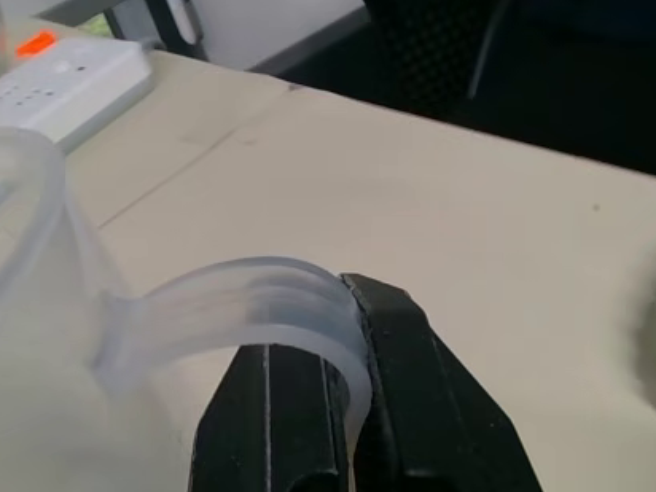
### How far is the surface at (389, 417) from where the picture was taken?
Somewhere near 0.064 m.

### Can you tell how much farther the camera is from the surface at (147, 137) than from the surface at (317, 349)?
My estimate is 0.275 m.

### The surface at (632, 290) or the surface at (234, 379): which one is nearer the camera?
The surface at (234, 379) sits closer.

